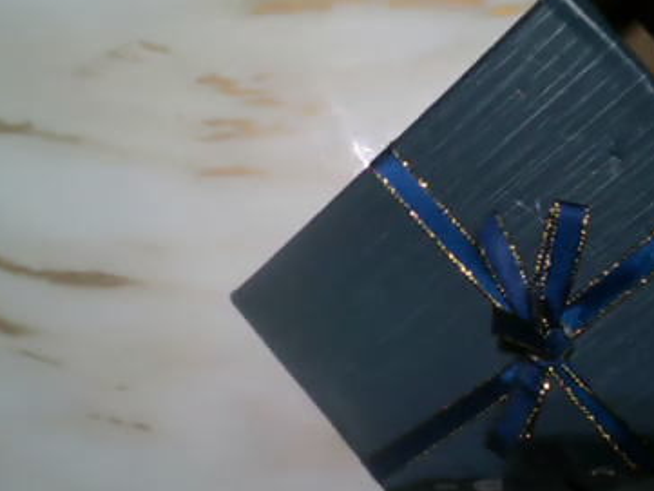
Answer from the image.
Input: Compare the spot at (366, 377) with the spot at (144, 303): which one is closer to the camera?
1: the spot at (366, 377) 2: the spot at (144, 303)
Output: 1: the spot at (366, 377)
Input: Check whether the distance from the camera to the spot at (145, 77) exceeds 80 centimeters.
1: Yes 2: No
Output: 2: No
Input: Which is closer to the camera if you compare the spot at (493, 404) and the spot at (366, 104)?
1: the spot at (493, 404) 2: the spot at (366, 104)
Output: 1: the spot at (493, 404)
